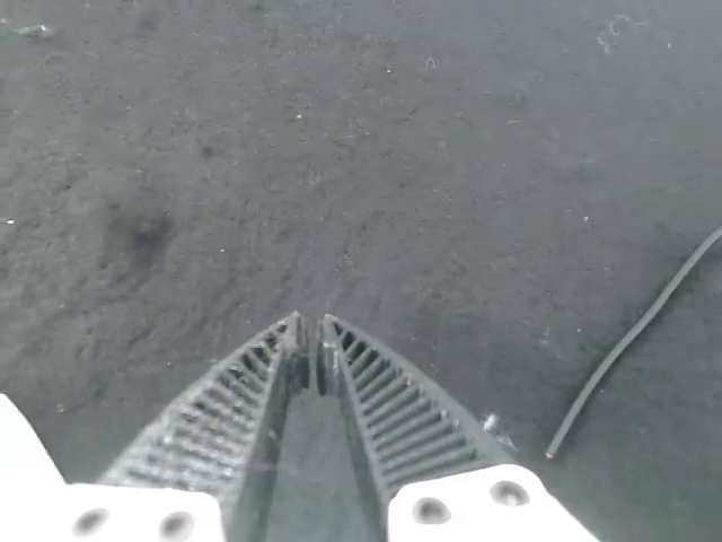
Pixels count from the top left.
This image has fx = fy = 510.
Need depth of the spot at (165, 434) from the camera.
8.9 cm
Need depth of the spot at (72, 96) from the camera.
22.5 cm
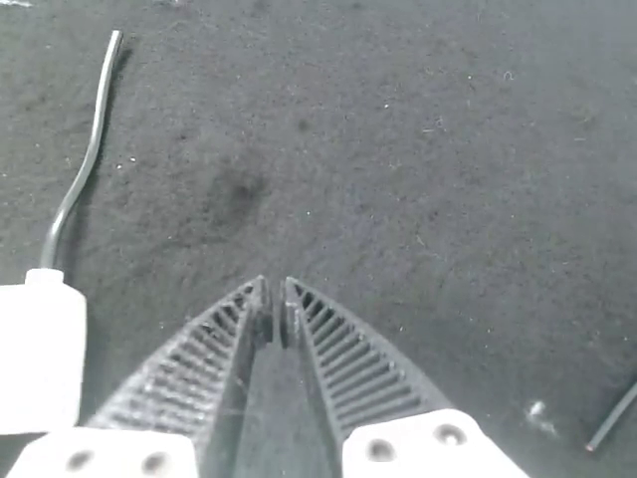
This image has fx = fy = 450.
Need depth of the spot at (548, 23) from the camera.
24.1 cm
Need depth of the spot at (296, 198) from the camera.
19.7 cm
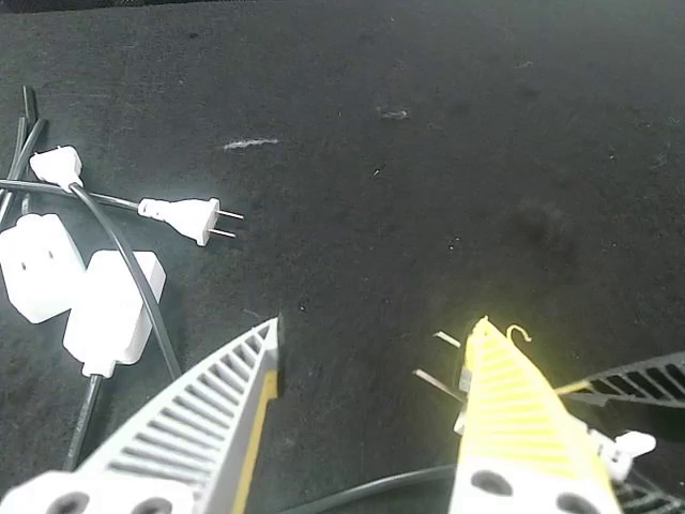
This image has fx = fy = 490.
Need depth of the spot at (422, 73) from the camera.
34.2 cm
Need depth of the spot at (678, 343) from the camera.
22.3 cm
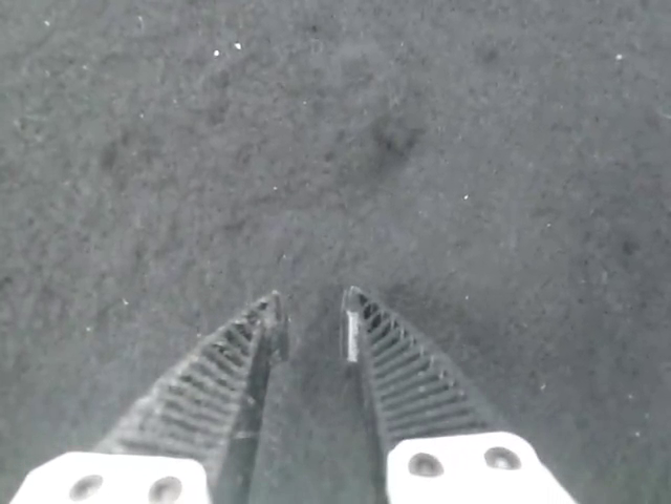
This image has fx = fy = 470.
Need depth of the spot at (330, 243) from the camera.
14.3 cm
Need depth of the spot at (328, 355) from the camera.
14.0 cm
